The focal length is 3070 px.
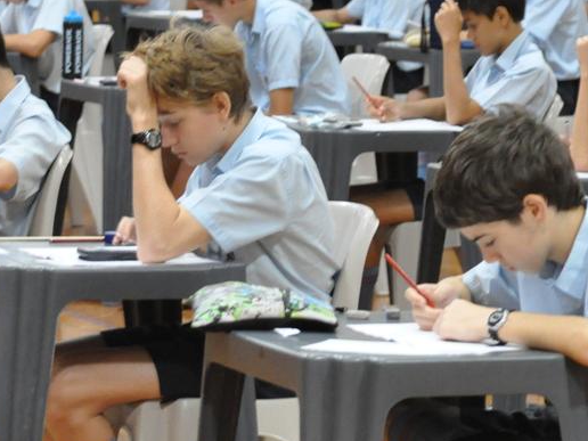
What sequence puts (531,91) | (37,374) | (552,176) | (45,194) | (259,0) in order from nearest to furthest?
(552,176), (37,374), (45,194), (531,91), (259,0)

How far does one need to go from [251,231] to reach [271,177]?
0.10 metres

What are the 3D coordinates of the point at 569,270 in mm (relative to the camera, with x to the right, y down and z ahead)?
(386, 70, 4305)

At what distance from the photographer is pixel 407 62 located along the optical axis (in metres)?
13.0

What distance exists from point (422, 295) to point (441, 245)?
10.8ft

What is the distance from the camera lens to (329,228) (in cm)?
542

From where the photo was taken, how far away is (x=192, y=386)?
17.0 feet

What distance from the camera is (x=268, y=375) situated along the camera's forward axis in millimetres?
4045

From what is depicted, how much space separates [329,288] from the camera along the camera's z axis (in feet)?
17.8

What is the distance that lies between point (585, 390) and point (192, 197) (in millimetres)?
1437

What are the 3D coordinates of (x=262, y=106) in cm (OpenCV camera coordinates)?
(-10, -37, 1007)

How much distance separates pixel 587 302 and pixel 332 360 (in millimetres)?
530

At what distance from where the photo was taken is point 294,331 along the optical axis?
4.23 meters

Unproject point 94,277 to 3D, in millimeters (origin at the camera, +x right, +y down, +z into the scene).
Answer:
(-324, 92, 4969)

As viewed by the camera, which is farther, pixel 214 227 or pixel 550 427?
pixel 214 227

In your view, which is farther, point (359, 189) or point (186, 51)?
point (359, 189)

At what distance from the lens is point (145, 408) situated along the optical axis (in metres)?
5.22

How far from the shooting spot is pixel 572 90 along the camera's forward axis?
12383 mm

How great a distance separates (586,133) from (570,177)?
2819 mm

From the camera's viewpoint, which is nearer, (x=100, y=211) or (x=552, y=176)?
(x=552, y=176)

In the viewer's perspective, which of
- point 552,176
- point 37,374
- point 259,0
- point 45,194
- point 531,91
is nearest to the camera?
point 552,176

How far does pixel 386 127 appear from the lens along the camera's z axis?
8.24 meters

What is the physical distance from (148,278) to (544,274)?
0.86 meters
